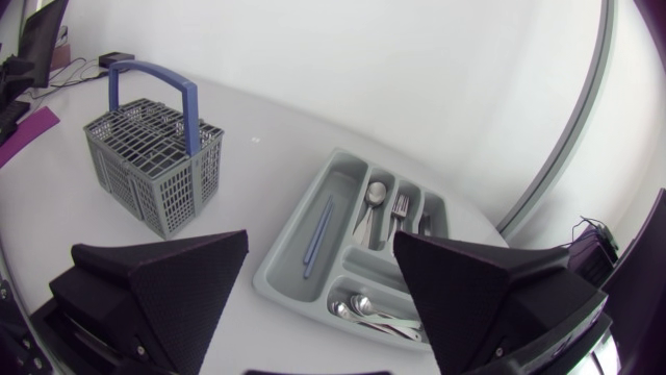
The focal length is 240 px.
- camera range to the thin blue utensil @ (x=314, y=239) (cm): 37
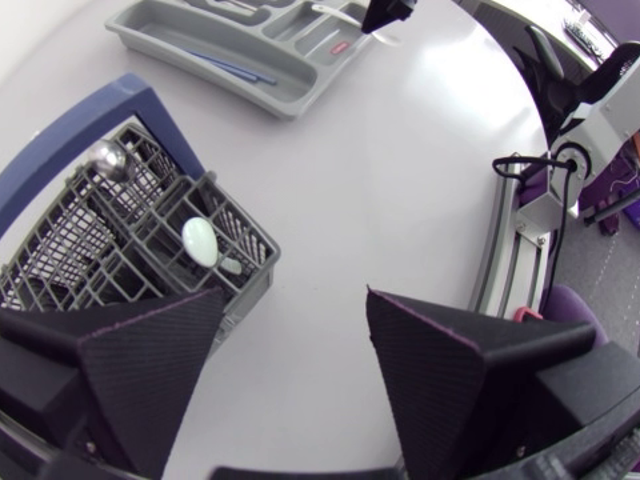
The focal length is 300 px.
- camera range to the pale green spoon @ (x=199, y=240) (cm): 13
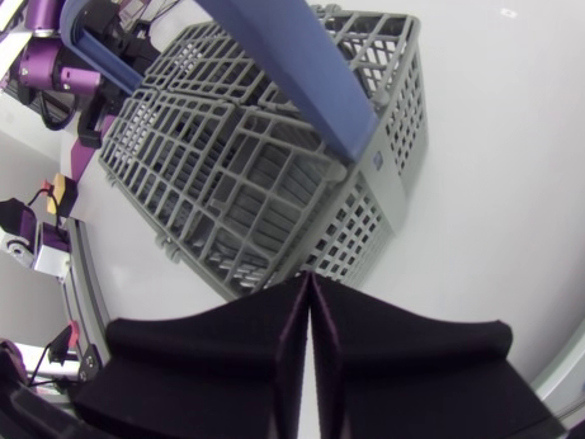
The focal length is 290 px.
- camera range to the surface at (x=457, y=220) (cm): 18
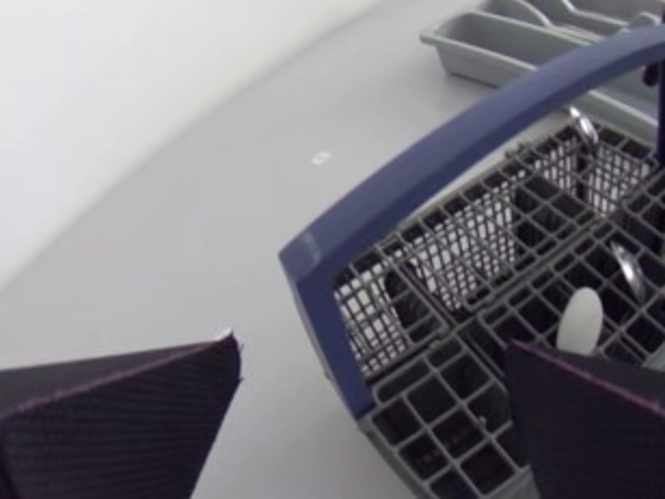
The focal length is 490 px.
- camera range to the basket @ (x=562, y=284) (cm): 21
